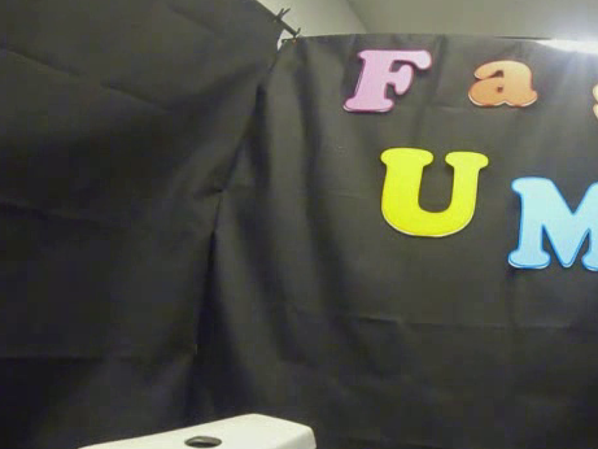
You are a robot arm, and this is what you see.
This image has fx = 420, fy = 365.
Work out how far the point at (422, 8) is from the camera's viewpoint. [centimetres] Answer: 322.9 centimetres.
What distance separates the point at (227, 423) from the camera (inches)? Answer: 23.4 inches.
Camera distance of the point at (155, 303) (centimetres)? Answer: 124.3 centimetres.
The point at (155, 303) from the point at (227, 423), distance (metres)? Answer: 0.733 metres.
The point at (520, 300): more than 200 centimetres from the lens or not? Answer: No.
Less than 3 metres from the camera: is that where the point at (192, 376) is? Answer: Yes.
